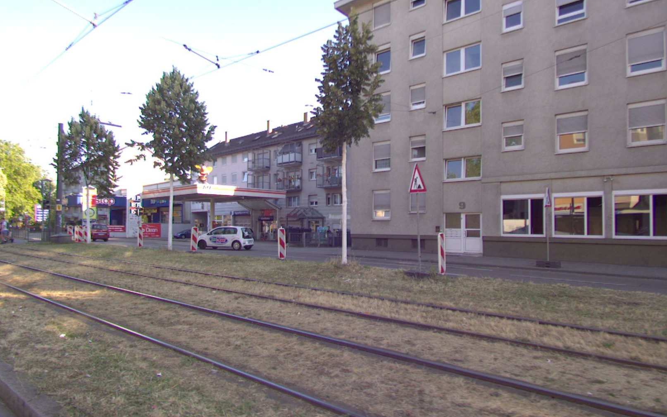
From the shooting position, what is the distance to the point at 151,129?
1770 cm

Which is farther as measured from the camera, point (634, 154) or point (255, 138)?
point (255, 138)

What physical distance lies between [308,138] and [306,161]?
2561 millimetres

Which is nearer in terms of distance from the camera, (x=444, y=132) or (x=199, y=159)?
(x=199, y=159)

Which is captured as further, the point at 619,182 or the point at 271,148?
the point at 271,148

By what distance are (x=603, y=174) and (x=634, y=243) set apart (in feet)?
9.24

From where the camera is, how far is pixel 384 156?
23510 mm

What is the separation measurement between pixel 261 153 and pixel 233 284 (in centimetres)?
4412

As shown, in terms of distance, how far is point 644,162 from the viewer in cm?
1617

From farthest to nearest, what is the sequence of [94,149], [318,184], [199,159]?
1. [318,184]
2. [94,149]
3. [199,159]

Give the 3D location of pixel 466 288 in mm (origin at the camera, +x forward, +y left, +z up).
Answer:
(9584, -3058, -1779)

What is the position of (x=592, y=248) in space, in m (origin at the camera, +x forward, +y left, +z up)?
(17.14, -10.51, -1.56)

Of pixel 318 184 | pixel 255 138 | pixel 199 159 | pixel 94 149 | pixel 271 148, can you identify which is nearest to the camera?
pixel 199 159

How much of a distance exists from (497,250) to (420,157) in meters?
6.28

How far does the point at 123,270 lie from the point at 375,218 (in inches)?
546

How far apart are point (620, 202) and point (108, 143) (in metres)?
26.3

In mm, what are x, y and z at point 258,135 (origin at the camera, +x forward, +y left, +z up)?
(62596, 11547, 10761)

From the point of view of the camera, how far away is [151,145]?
1752 cm

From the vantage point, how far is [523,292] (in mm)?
9023

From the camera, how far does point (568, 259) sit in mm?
17665

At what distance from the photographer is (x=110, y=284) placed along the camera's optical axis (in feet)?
34.2

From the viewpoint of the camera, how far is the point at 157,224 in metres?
70.1

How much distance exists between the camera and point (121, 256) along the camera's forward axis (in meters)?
18.8
